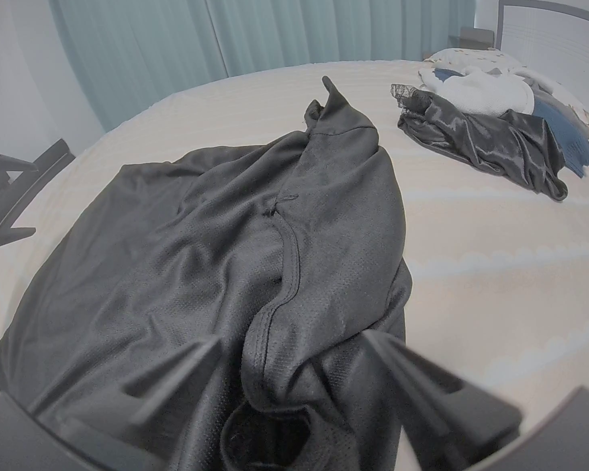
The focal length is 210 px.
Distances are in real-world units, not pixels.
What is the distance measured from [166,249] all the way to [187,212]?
0.061m

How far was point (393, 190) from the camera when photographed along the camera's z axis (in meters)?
0.162

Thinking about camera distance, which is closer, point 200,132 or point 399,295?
point 399,295

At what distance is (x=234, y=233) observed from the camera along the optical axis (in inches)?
6.50

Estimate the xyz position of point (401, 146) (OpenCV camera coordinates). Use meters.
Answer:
(0.134, -0.111, 0.232)

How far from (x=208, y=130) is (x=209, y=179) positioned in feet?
0.714

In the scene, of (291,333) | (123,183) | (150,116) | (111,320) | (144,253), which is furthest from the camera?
(150,116)

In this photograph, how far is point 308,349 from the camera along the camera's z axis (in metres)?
0.090

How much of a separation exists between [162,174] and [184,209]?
0.108 m

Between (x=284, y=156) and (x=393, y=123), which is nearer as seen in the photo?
(x=284, y=156)

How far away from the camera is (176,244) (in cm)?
14.8

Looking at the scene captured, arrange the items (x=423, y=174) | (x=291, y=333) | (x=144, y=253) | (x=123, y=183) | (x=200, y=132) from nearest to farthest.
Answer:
(x=291, y=333)
(x=144, y=253)
(x=423, y=174)
(x=123, y=183)
(x=200, y=132)

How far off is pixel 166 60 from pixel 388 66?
159.9cm

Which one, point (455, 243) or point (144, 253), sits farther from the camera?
point (144, 253)

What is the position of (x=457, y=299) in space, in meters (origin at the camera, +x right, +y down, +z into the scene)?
(0.106, 0.042, 0.112)

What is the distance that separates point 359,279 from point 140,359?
0.152m

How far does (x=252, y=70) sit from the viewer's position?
1203 millimetres

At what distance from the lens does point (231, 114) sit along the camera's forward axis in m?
0.411

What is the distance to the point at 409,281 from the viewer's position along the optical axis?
0.120 meters

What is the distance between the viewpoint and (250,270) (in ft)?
0.463

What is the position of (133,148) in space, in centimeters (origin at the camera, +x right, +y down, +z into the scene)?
(-40.6, -21.9, 41.7)

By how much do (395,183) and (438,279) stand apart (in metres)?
0.087

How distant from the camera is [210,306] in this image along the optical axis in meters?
0.128
